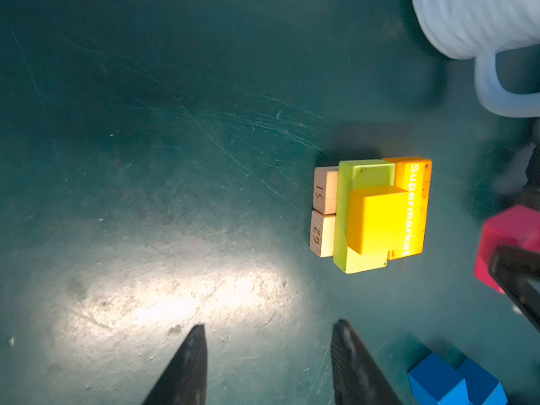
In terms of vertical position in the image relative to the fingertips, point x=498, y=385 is further down.
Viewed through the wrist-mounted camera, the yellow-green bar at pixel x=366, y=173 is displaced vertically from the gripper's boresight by 0.2 inches up.
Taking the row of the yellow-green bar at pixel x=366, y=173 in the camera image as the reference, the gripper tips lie below it.
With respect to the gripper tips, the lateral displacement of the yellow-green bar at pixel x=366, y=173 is 2.2 inches to the right.
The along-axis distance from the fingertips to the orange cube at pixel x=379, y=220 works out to 2.7 inches.
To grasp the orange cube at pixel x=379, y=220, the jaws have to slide right.
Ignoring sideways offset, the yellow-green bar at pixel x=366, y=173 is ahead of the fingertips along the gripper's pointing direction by 3.4 inches.
